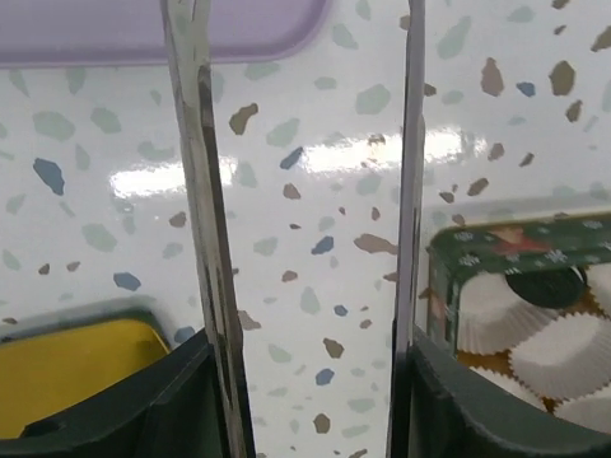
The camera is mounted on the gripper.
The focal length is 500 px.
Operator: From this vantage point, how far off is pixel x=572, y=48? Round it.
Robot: 0.26 metres
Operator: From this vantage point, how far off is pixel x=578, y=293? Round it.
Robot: 0.28 metres
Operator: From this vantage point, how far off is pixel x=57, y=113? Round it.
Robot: 0.26 metres
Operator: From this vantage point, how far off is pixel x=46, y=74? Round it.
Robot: 0.26 metres
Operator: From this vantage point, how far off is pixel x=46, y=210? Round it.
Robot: 0.29 metres
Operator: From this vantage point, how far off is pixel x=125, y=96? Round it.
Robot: 0.26 metres
